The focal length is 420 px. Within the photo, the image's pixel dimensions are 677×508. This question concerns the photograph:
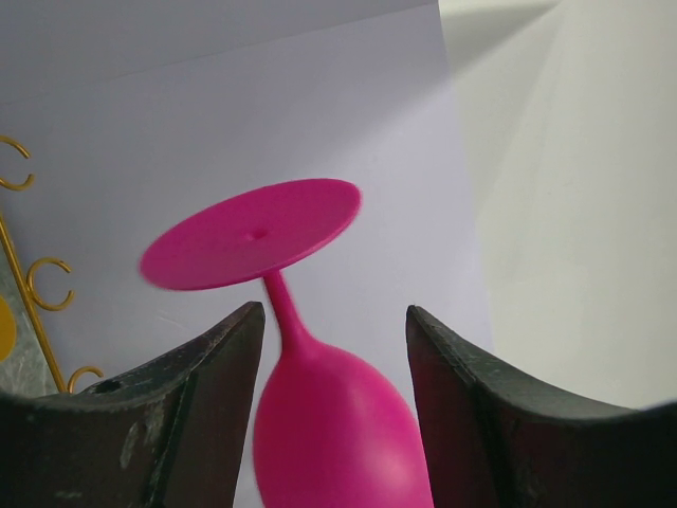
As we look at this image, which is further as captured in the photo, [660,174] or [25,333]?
[660,174]

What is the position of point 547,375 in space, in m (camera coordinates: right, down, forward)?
(0.524, 0.296, 1.026)

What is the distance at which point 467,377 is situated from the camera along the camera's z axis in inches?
3.27

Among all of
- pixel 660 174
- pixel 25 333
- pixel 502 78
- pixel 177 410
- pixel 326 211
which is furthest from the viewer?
pixel 660 174

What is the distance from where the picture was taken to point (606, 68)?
909 mm

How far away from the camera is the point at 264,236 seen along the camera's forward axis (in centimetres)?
14.1

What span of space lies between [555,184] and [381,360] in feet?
1.85

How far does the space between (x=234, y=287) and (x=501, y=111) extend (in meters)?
0.68

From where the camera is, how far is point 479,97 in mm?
881

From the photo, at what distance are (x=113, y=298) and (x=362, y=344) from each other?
0.51 metres

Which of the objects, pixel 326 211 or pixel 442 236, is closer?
pixel 326 211

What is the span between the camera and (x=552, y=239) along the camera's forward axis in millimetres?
965

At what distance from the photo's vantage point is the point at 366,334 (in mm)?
886

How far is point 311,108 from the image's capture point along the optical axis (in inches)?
31.64

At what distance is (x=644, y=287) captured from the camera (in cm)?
101.5

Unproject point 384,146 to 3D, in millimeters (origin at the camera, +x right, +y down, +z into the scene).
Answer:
(95, -222, 836)

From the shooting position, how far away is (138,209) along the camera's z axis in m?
0.79

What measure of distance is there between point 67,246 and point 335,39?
64.9 cm

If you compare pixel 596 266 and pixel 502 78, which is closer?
pixel 502 78

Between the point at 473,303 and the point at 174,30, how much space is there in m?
0.81

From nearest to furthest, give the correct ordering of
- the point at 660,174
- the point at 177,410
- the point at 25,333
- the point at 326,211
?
the point at 177,410 → the point at 326,211 → the point at 25,333 → the point at 660,174

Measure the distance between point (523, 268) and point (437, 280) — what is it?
22.8 cm

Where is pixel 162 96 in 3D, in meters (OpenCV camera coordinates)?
(-0.329, -0.300, 0.772)
